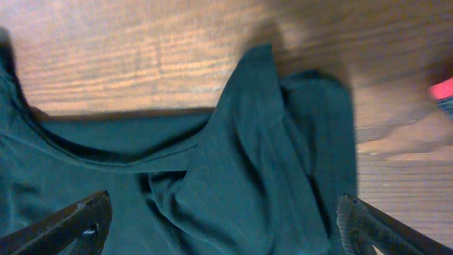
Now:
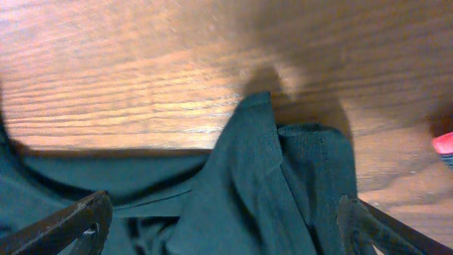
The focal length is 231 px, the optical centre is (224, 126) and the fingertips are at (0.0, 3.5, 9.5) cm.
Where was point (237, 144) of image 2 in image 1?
[241, 97]
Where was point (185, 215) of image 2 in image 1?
[192, 169]
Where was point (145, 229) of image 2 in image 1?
[155, 184]
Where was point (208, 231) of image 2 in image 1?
[214, 183]
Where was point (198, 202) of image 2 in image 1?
[204, 156]
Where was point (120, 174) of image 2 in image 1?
[131, 134]
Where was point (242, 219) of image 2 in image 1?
[246, 171]
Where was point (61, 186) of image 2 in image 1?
[78, 147]
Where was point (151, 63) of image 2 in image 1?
[157, 25]
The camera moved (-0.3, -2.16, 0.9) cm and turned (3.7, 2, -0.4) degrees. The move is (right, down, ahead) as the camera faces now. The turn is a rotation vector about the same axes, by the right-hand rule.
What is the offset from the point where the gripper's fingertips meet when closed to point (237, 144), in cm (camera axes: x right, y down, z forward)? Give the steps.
In image 1: (241, 97)
Lens distortion: small
Corrected for the turn = (241, 97) rotated by (-3.7, -2, 0.4) degrees = (233, 112)
Shift in y = 112 - 144 = -32 px
Pixels from centre = 112 - 126 = -14 px
Depth = (focal length × move down - pixels from centre × move ahead) / shift = (231 × (-2.16) - (-14) × 0.9) / (-32) = (-498.96 - (-12.6)) / (-32) = -486.36 / (-32) = 15.2 cm
Right of the camera = (x - centre x) × depth / focal length = (237 - 224) × 15.2 / 231 = 0.9 cm
Down from the camera = (y - centre y) × depth / focal length = (144 - 126) × 15.2 / 231 = 1.2 cm
From the fingertips = (right, down, depth) - fingertips = (0.9, 1.2, 15.2) - (0.0, 3.5, 9.5) = (0.9, -2.3, 5.7) cm
Would the fingertips close on that exact spot? no
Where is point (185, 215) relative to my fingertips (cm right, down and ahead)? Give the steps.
In image 1: (192, 169)
Lens distortion: small
Corrected for the turn = (192, 169) rotated by (-3.7, -2, 0.4) degrees = (183, 185)
Shift in y = 185 - 215 = -30 px
Pixels from centre = 185 - 126 = 59 px
Depth = (focal length × move down - pixels from centre × move ahead) / shift = (231 × (-2.16) - 59 × 0.9) / (-30) = (-498.96 - 53.1) / (-30) = -552.06 / (-30) = 18.4 cm
Right of the camera = (x - centre x) × depth / focal length = (185 - 224) × 18.4 / 231 = -3.1 cm
Down from the camera = (y - centre y) × depth / focal length = (215 - 126) × 18.4 / 231 = 7.1 cm
From the fingertips = (right, down, depth) - fingertips = (-3.1, 7.1, 18.4) - (0.0, 3.5, 9.5) = (-3.1, 3.6, 8.9) cm
Would the fingertips close on that exact spot? no
